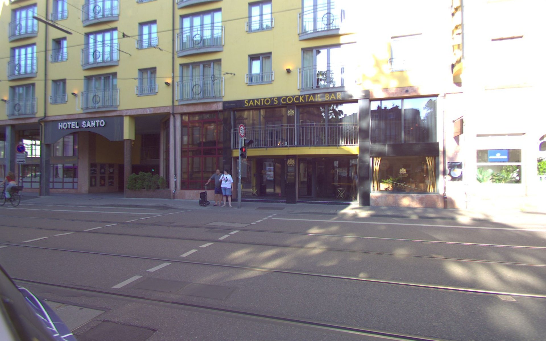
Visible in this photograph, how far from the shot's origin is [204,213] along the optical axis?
11600 millimetres

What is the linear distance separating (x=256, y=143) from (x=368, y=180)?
222 inches

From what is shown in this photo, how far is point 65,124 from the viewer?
1868 cm

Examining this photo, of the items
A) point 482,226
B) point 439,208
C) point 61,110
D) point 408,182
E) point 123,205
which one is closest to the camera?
point 482,226

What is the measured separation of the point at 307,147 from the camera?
13.5 metres

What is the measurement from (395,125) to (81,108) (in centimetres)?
1864

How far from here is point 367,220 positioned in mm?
9755

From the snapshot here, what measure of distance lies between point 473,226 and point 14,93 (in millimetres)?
28343

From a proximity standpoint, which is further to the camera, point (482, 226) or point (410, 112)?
point (410, 112)

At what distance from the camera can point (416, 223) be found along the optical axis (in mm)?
8936

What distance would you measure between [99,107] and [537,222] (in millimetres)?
21515

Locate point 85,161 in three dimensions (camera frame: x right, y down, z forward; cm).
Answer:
(-1412, -61, 2181)

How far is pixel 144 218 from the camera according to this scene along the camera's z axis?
391 inches

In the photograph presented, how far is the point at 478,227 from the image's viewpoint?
812 centimetres

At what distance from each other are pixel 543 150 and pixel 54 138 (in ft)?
88.2

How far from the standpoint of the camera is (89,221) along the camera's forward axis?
9.30 metres

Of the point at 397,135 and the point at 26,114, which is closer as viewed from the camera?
the point at 397,135

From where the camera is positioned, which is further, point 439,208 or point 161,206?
point 161,206

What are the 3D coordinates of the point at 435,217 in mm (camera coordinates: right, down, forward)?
(5982, 1680, 10189)

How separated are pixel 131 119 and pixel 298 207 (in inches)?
464

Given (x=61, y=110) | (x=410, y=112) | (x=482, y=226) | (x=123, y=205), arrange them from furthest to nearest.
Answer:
(x=61, y=110), (x=123, y=205), (x=410, y=112), (x=482, y=226)

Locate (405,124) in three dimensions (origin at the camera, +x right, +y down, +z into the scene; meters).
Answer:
(6.32, -2.03, 13.10)

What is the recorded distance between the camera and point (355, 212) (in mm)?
11093
